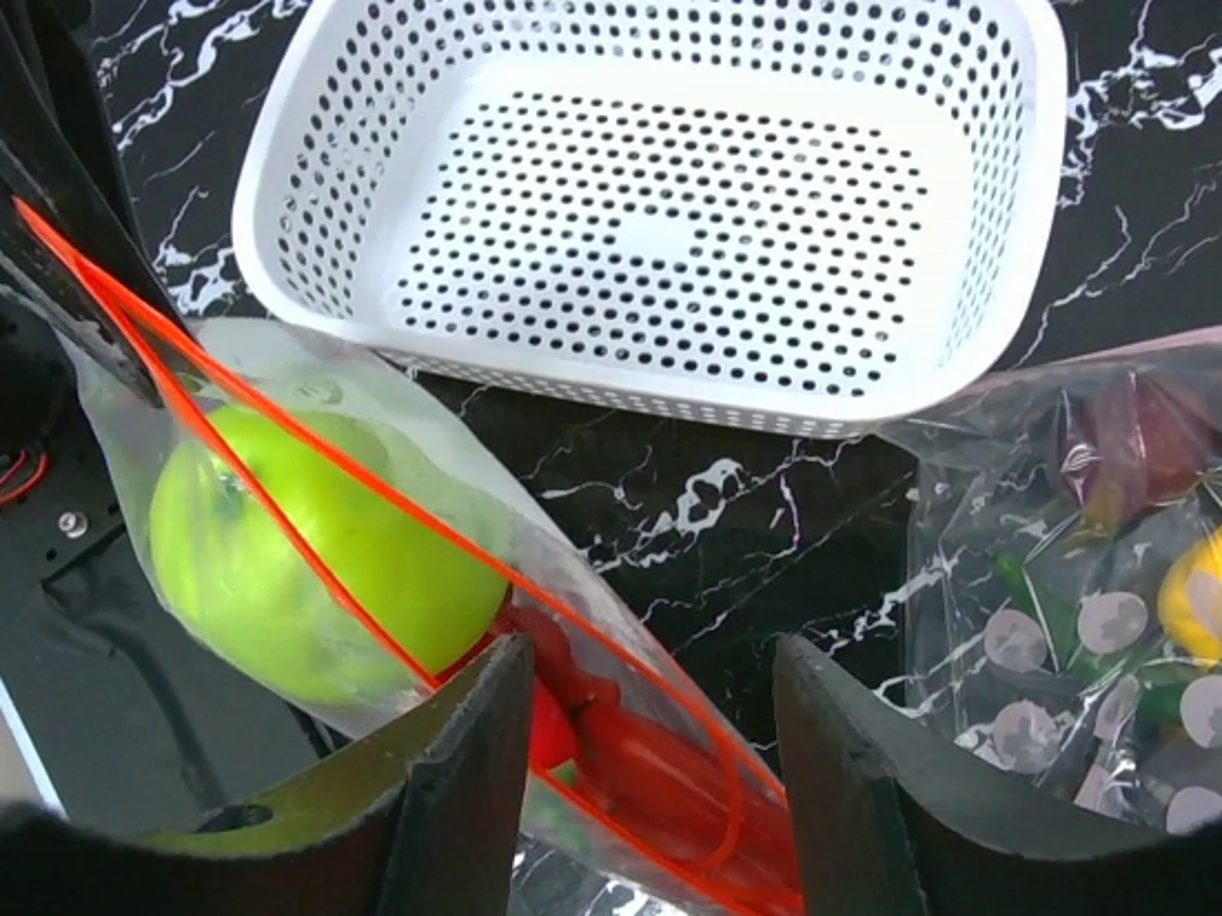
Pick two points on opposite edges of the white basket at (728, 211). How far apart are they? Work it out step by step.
Actual size ≈ 35.8 cm
Edges: (233, 218), (1050, 218)
Size in pixels = 1050 - 233 = 817 px
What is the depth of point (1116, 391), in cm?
35.8
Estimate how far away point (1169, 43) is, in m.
0.45
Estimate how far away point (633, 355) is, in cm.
44.2
